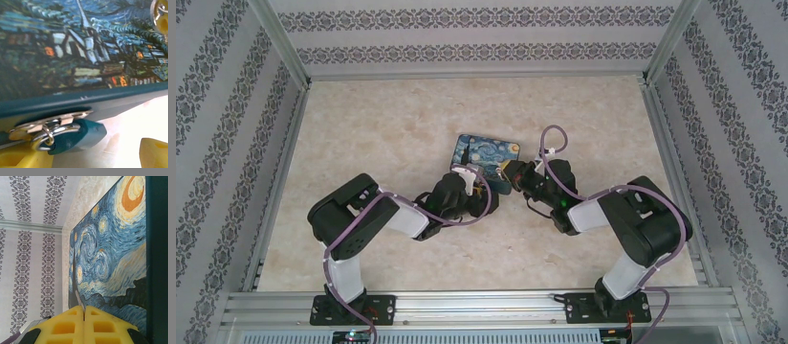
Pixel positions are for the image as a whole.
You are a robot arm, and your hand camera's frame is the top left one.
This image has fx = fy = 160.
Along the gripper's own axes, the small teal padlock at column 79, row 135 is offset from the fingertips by 0.7 cm left, 2.4 cm up and 1.8 cm back.
